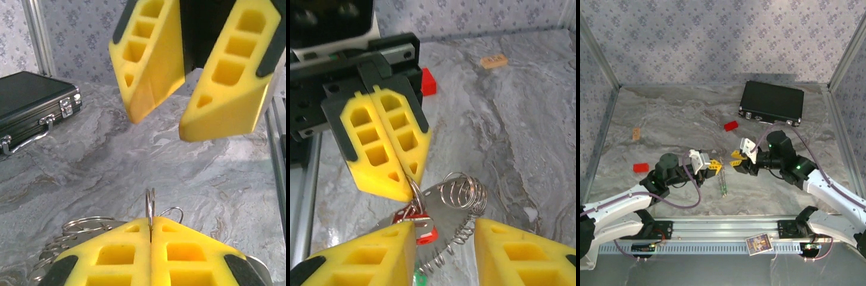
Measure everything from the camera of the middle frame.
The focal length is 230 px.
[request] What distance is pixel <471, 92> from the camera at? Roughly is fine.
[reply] About 500 millimetres from the camera.
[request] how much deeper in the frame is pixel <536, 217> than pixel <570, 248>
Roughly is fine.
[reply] That's about 249 millimetres.
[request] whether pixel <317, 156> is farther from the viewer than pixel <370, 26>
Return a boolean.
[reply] True
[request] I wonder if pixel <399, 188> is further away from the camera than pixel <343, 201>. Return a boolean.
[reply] False
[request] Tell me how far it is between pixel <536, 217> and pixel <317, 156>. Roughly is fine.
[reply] The distance is about 352 millimetres.
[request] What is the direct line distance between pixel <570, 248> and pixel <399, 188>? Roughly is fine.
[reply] It comes to 83 millimetres.
